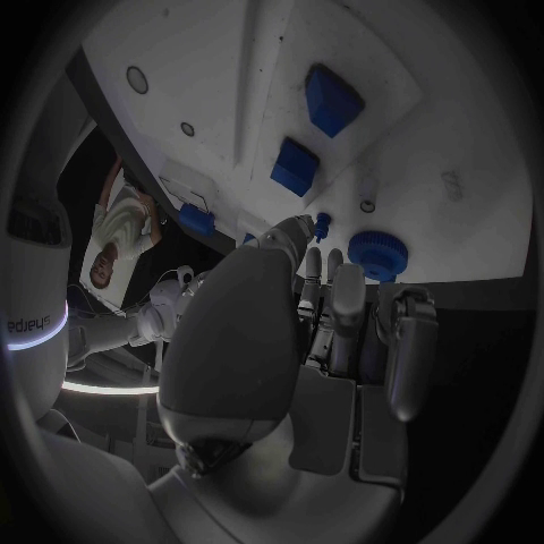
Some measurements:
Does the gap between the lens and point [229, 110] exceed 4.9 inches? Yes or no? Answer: No
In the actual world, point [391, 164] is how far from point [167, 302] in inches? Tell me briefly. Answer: Best guess: 13.9 inches.
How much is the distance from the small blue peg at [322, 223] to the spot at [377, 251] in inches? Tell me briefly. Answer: About 2.2 inches, straight-line.
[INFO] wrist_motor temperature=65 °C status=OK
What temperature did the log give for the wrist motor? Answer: 65 °C
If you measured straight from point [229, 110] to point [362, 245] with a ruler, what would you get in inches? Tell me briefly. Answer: Close to 5.3 inches.
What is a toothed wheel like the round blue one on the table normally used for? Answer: Transmitting rotation between machine parts
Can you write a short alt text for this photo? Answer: A fisheye view of a robotic hand reaching towards blue parts on a white table, with a person in a light shirt in the background.
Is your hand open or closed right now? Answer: Your hand is partly open, with the fingers extended towards the table.
